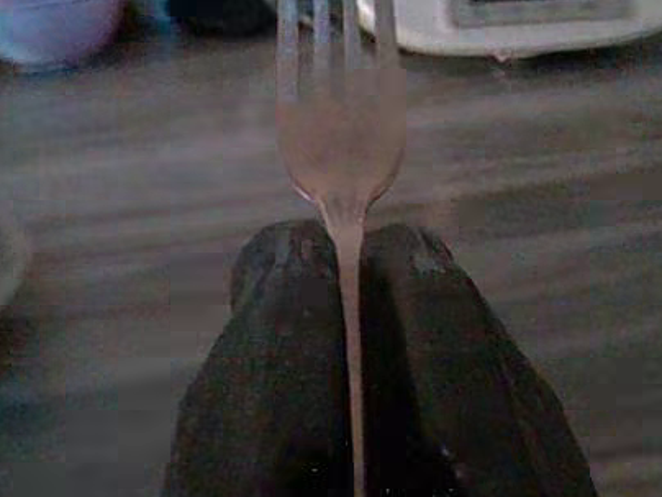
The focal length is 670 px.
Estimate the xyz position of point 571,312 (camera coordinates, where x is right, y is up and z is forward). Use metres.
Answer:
(0.078, -0.021, 0.227)

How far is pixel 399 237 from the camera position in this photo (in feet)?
0.293

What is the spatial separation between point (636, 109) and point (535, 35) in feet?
0.290

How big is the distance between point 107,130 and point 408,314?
14.58 inches

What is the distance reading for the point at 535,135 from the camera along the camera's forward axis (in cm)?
36.7

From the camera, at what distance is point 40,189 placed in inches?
12.88

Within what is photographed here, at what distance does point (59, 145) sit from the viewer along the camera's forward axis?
38.5 centimetres

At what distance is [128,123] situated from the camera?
1.354ft

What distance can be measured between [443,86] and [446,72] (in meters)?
0.030

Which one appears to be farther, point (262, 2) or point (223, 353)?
point (262, 2)

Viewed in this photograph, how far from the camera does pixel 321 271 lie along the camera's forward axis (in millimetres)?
81

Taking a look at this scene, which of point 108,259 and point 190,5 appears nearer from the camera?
point 108,259

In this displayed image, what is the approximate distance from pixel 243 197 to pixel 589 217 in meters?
0.150

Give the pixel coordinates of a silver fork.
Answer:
(338, 79)

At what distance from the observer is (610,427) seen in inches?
7.16

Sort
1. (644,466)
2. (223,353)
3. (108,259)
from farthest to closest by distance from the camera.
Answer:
(108,259), (644,466), (223,353)

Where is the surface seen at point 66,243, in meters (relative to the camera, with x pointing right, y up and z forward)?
(-0.111, 0.002, 0.272)

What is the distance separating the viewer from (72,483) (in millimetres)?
168
